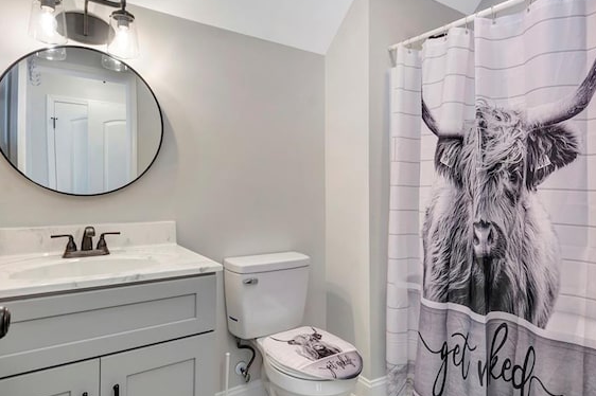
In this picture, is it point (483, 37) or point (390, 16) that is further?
point (390, 16)

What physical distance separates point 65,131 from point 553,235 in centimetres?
195

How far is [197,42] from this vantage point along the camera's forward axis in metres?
1.79

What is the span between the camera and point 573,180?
4.48 ft

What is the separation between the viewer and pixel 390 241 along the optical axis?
1.92 meters

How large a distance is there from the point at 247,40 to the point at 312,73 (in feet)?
1.42

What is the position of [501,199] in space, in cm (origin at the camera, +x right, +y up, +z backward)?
(83, -1, -156)

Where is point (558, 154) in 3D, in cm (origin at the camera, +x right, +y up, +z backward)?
(95, 16, -140)

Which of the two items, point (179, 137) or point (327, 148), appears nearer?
point (179, 137)

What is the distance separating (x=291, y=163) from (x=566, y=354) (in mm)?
1462

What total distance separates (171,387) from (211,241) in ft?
2.45

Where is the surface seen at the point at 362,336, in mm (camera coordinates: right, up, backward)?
(342, -740, -2022)

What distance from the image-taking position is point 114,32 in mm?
1570

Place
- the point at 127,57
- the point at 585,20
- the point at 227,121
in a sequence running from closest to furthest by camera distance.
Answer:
the point at 585,20, the point at 127,57, the point at 227,121

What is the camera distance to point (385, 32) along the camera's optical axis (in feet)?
6.56

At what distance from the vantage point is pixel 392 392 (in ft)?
6.42

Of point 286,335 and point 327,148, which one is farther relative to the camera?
point 327,148

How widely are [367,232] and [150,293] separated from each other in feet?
3.80

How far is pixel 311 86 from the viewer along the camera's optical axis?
2.18 metres

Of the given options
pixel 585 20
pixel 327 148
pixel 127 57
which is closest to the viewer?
pixel 585 20

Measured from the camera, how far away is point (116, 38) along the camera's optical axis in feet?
5.14

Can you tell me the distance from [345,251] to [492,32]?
50.0 inches

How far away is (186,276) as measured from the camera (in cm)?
125
